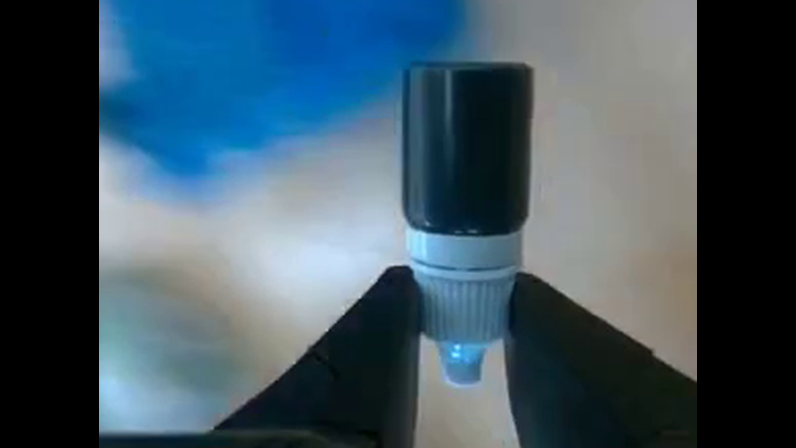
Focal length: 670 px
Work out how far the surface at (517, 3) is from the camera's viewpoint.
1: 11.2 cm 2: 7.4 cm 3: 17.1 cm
3
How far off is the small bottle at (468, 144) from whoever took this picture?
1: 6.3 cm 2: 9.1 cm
2
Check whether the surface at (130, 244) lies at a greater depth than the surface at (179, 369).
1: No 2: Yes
2
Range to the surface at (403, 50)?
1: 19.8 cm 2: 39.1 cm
1
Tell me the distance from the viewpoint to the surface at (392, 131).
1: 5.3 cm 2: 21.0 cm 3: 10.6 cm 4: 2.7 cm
2
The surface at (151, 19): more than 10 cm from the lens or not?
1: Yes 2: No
1
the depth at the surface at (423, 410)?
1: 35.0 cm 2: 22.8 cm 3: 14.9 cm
2
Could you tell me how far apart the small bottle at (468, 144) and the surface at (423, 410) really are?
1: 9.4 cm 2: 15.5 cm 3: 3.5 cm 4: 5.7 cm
2
